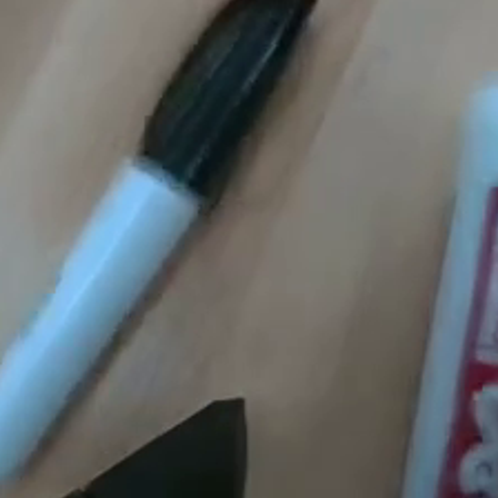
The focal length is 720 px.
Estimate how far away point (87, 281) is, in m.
0.10
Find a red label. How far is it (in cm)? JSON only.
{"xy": [485, 367], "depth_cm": 9.4}
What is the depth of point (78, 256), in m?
0.10
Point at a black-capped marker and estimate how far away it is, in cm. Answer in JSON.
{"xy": [130, 267], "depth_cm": 9.9}
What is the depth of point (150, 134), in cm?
10.0
